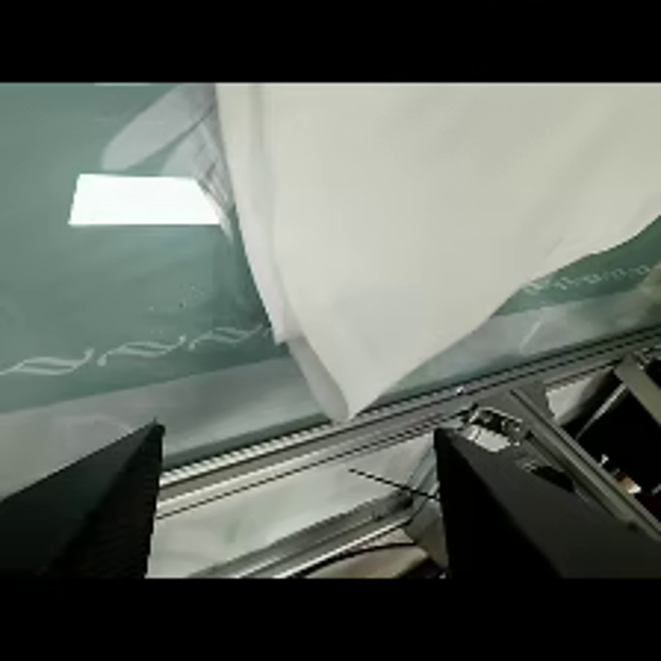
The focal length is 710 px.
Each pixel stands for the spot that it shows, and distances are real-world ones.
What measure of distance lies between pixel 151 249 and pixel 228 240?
0.095ft

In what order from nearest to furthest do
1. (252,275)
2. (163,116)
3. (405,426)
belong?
(163,116) → (252,275) → (405,426)

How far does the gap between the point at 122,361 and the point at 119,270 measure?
1.65 inches

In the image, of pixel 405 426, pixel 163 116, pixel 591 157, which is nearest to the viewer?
pixel 163 116

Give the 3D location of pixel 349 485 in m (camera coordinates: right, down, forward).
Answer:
(0.027, 0.094, 0.462)

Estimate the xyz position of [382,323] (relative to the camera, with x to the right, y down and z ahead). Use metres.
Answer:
(0.036, -0.009, 0.342)

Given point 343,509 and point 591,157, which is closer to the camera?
point 591,157

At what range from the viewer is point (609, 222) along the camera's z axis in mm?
421

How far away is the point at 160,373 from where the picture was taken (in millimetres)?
270

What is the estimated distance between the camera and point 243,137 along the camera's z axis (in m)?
0.22

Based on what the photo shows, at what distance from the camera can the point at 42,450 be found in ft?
0.85

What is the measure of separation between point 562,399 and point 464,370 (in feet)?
0.63

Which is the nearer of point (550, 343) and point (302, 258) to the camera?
point (302, 258)

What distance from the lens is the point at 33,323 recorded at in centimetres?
21.8

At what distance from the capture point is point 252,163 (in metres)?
0.23

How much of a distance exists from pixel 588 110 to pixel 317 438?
20.9 centimetres

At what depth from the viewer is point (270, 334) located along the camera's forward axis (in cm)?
29.4

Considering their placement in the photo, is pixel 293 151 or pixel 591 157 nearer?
pixel 293 151

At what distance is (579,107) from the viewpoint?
0.32 meters

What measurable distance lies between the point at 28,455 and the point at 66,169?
117 millimetres

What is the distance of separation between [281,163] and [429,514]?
0.39 m

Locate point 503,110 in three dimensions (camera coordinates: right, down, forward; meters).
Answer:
(0.078, -0.092, 0.283)

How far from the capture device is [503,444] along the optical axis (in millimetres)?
488
